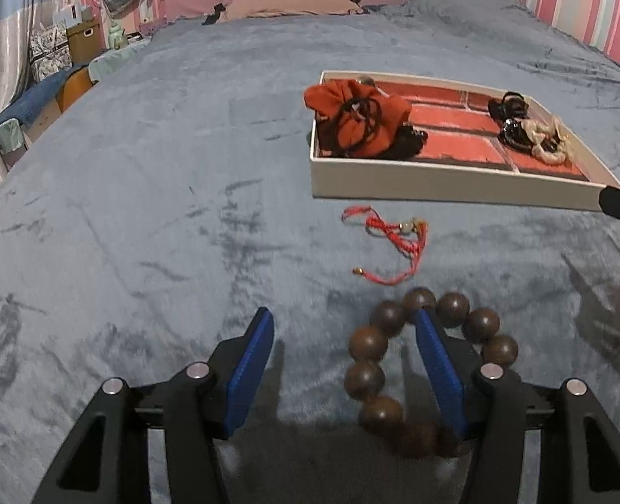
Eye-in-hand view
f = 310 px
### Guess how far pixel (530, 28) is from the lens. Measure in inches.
about 25.1 in

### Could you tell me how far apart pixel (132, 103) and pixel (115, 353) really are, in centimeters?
about 44.3 cm

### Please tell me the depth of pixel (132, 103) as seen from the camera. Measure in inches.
about 16.2 in

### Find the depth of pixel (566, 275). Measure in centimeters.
about 16.8 cm

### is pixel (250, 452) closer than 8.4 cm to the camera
nope

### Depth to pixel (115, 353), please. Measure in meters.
about 0.150 m

